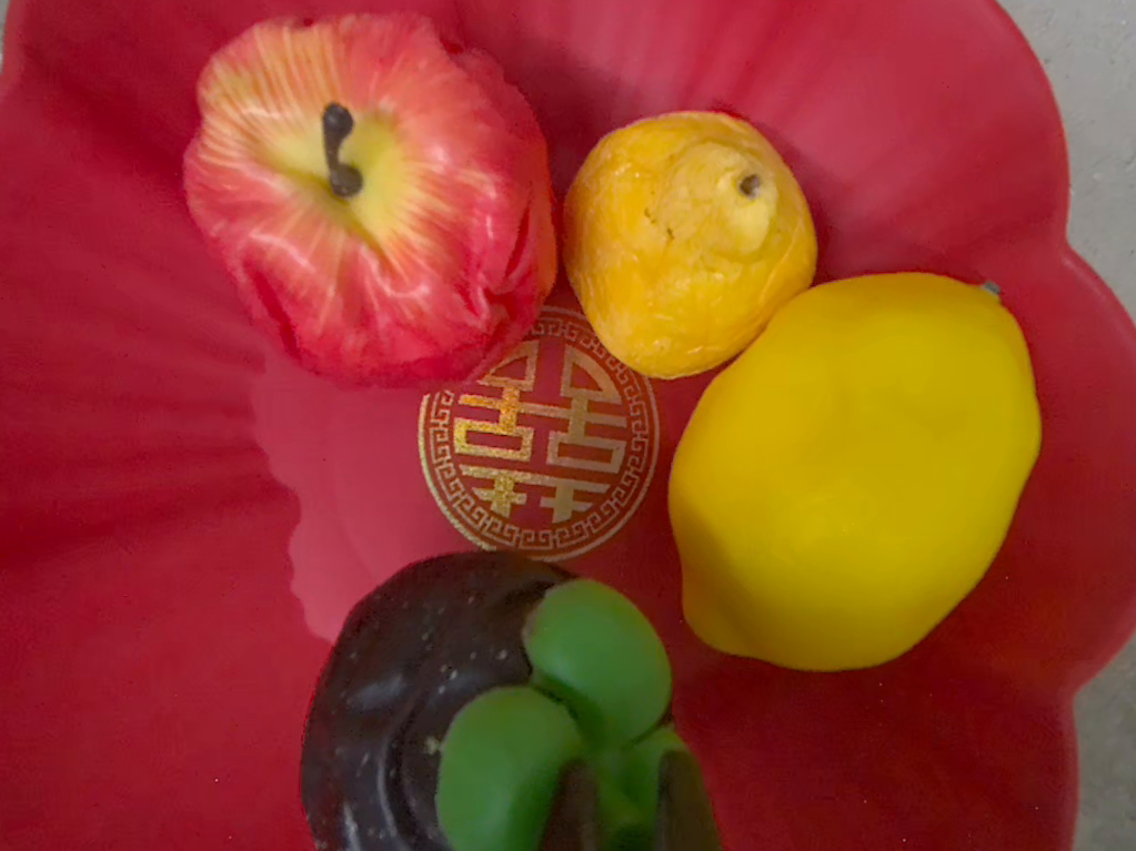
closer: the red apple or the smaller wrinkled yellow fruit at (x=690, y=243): the red apple
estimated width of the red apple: 60 millimetres
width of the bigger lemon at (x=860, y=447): 61 millimetres
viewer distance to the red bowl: 153 millimetres
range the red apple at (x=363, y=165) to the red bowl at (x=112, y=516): 90 millimetres
